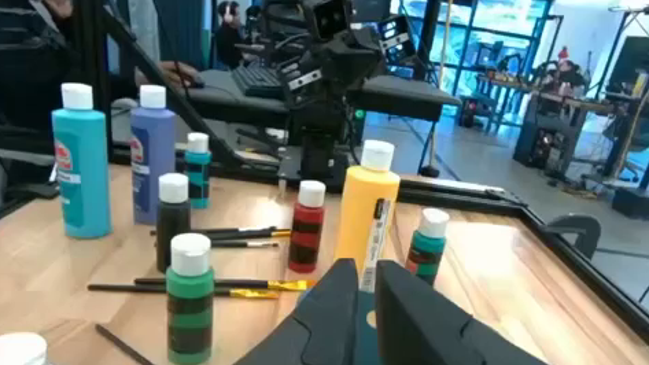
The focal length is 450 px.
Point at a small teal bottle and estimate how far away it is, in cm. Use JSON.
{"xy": [430, 236], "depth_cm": 43.6}
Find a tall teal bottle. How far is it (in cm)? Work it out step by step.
Location: (78, 121)
Edge pixels: (75, 84), (89, 237)
Span in pixels = sqrt((89 - 75)^2 + (237 - 84)^2) = 154 px
True span ≈ 16.1 cm
Depth = focal length * true span / span in pixels = 450 * 16.1 / 154 = 47.0 cm
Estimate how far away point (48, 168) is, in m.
0.732
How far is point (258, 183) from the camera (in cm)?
74.5
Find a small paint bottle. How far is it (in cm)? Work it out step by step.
Location: (188, 273)
Edge pixels: (168, 299), (211, 299)
Span in pixels = 211 - 168 = 43 px
True span ≈ 3.1 cm
Depth = focal length * true span / span in pixels = 450 * 3.1 / 43 = 32.4 cm
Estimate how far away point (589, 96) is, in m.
4.343
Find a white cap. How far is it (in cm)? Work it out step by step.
Location: (191, 244)
Edge pixels: (190, 233), (190, 276)
Span in pixels = 276 - 233 = 43 px
True span ≈ 3.0 cm
Depth = focal length * true span / span in pixels = 450 * 3.0 / 43 = 31.4 cm
